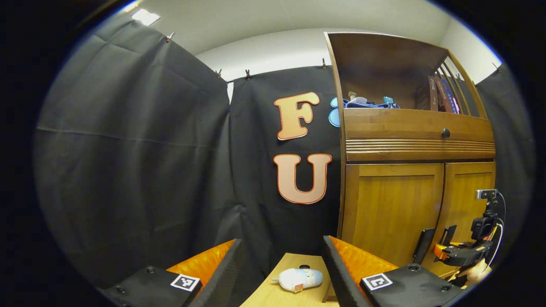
Operator: From where this photo was taken, how far away is the spot at (300, 271)? Use m.
Robot: ~0.538m
Operator: From where this photo was taken, how far away is the spot at (217, 166)? Use m.
Robot: ~0.927m
Operator: From where this photo was taken, how far away is the spot at (388, 99)? Use m.
Robot: ~0.528m
